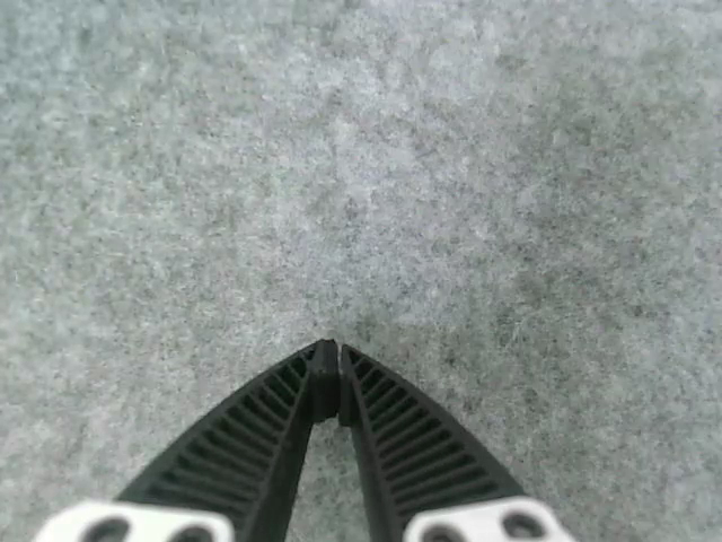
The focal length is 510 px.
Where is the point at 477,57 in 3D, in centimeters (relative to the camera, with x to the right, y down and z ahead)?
(3.2, -6.5, 15.6)

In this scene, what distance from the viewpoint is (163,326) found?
139 millimetres

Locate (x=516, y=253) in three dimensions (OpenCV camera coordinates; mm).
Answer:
(41, -5, 147)

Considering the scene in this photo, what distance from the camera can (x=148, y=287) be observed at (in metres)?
0.141

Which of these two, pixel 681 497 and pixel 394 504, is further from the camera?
pixel 681 497

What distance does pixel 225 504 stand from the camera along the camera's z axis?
80 mm

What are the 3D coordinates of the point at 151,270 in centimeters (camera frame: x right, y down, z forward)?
(-6.1, 0.0, 14.1)

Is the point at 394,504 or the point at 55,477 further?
the point at 55,477

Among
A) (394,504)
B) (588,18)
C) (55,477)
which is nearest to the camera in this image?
(394,504)

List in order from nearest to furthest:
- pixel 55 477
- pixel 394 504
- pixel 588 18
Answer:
1. pixel 394 504
2. pixel 55 477
3. pixel 588 18

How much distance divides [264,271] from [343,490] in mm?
62

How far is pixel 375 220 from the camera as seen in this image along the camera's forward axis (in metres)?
0.146

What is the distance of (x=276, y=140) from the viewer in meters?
0.149

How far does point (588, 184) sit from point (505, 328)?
5.0cm

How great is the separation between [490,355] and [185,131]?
10.8cm

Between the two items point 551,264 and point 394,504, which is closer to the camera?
point 394,504

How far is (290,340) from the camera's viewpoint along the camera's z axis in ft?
0.458

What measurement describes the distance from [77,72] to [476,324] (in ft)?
0.452

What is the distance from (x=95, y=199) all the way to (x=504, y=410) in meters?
0.128

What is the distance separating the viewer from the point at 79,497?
131 millimetres

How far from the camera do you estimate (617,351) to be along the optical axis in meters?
0.143

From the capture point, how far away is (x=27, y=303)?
13.9 centimetres

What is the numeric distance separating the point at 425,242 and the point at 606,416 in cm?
6.8
